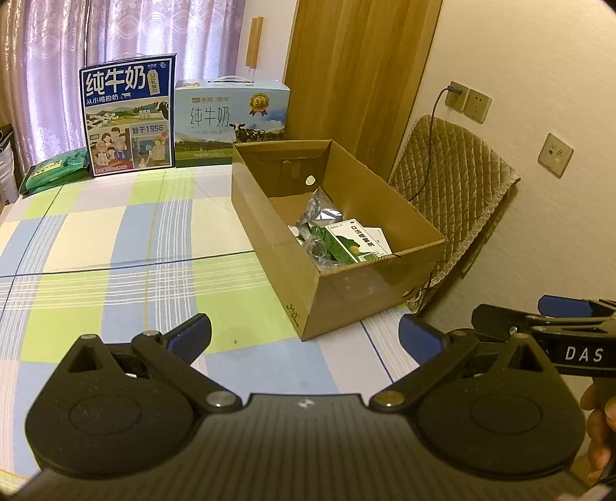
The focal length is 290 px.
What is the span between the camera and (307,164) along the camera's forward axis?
0.586 metres

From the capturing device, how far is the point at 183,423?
1.91 inches

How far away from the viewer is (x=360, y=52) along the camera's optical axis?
2.371ft

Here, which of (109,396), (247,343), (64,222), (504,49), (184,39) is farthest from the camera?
(184,39)

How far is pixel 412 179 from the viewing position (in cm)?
90.9

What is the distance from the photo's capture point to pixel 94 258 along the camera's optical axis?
0.393 meters

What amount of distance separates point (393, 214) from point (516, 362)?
1.342 ft

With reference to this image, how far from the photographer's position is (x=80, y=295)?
0.338 m

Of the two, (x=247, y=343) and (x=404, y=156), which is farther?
(x=404, y=156)

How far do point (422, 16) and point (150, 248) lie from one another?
1041mm

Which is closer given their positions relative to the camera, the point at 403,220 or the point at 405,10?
the point at 403,220

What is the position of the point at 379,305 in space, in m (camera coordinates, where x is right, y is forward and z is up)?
(0.105, 0.401, -0.085)

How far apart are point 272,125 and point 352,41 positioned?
38.3cm

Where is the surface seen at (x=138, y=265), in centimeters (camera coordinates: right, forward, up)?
(-27.2, 40.7, -3.0)

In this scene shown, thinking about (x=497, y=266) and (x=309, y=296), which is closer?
(x=309, y=296)

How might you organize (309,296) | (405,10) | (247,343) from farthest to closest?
(405,10), (247,343), (309,296)

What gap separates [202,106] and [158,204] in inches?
9.54

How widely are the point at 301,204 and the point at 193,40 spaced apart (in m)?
1.216

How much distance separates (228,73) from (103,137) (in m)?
1.021

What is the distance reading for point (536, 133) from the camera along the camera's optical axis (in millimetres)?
531

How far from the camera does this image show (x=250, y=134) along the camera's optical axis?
2.144 feet

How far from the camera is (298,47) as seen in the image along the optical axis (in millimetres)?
658

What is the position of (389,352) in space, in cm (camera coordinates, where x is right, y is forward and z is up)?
(11.5, 37.0, -14.7)
